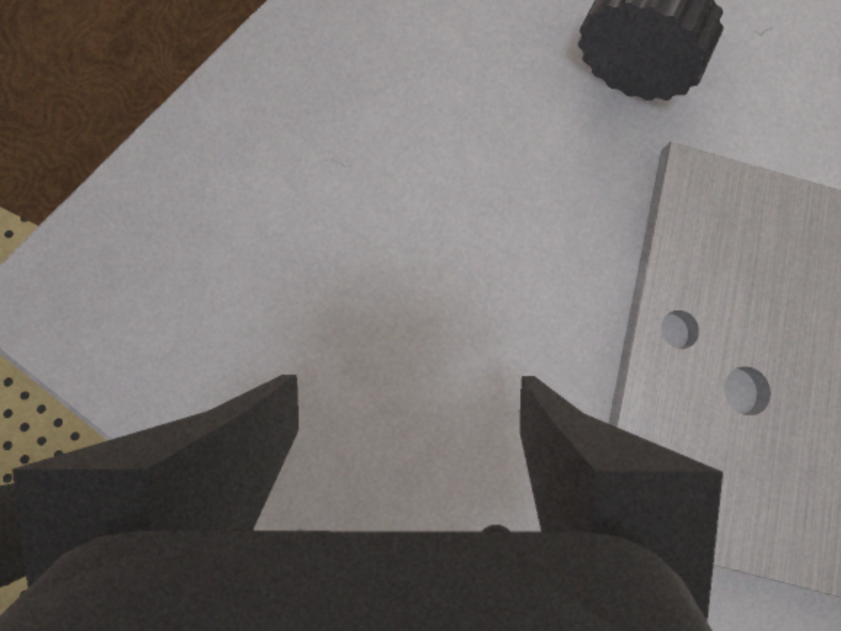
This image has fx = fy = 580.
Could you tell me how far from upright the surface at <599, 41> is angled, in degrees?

Approximately 0 degrees

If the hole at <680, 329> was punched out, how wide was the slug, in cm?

Approximately 1.4 centimetres

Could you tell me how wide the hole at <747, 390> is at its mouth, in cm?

Approximately 1.7 centimetres

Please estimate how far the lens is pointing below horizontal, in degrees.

Approximately 81 degrees

